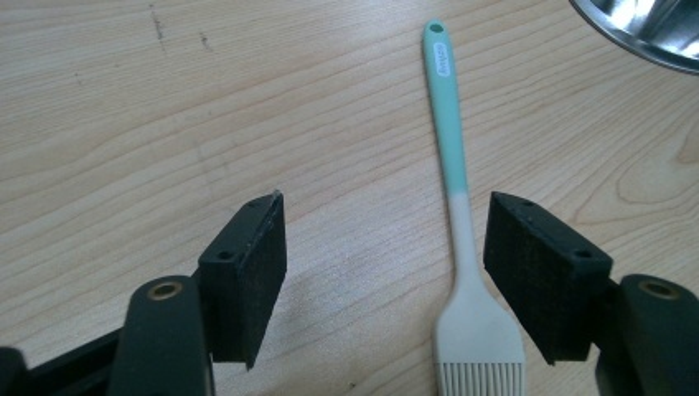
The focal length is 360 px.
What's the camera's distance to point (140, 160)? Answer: The depth is 15.6 cm.
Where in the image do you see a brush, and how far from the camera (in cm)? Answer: (459, 215), 14.7 cm
